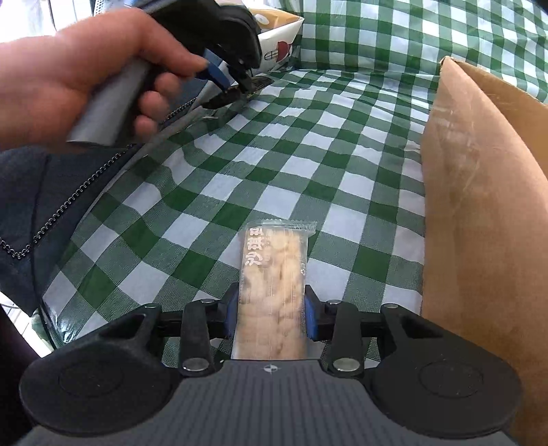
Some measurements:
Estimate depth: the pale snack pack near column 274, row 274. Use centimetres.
13.2

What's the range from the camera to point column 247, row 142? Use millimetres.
296

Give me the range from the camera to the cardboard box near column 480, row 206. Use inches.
4.1

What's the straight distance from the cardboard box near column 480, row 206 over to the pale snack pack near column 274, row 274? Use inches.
4.8

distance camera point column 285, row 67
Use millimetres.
477

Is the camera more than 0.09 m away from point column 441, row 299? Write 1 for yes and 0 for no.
1

